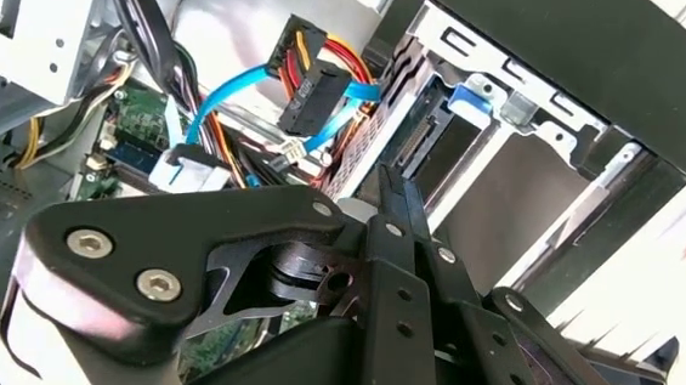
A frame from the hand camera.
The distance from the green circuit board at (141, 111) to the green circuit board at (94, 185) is 0.075 m.
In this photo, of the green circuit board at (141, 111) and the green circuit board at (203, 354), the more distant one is the green circuit board at (203, 354).
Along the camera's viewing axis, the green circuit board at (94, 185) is 0.362 m out.
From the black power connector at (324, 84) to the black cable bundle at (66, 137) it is 0.276 m.
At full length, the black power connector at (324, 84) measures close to 0.024 m.
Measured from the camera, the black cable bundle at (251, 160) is 0.295 m away.
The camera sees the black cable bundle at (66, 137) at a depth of 0.337 m.
